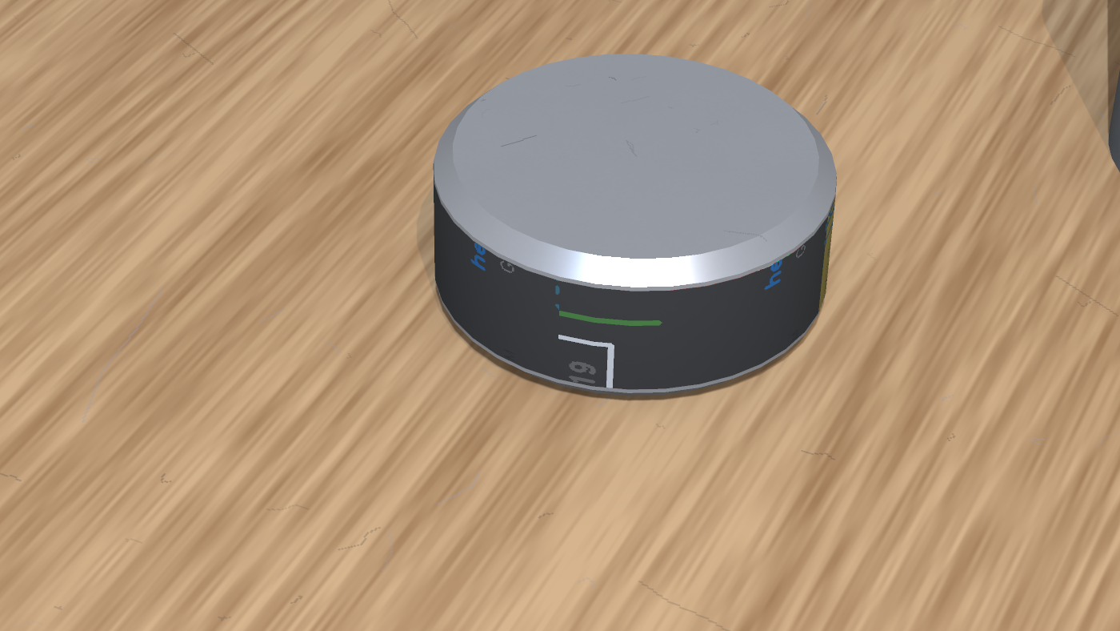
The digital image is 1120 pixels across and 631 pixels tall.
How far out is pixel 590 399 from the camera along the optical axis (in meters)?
0.54

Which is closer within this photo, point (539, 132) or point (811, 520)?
point (811, 520)

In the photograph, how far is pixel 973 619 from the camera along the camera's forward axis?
49.0cm

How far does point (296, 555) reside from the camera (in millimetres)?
500

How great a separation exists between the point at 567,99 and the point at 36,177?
127 millimetres

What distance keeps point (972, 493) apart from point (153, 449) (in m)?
0.16

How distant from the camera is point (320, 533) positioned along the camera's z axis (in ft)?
1.66

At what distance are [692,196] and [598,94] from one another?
0.04 metres

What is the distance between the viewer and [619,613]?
1.605 feet

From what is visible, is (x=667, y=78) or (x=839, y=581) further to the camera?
(x=667, y=78)

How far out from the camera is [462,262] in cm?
53.9

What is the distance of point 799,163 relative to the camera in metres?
0.55

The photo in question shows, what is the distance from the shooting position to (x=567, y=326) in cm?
52.7

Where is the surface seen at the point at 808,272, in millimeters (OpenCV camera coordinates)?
(51, -9, 540)

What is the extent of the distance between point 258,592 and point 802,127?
0.16m

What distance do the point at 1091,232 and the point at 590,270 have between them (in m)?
0.13

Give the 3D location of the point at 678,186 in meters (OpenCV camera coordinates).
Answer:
(0.024, -0.027, 0.539)

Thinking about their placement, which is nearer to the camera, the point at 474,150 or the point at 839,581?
the point at 839,581

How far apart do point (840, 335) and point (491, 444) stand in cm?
8.2

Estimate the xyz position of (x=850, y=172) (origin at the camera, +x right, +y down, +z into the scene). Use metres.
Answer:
(0.067, -0.033, 0.607)

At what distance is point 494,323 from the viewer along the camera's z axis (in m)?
0.54
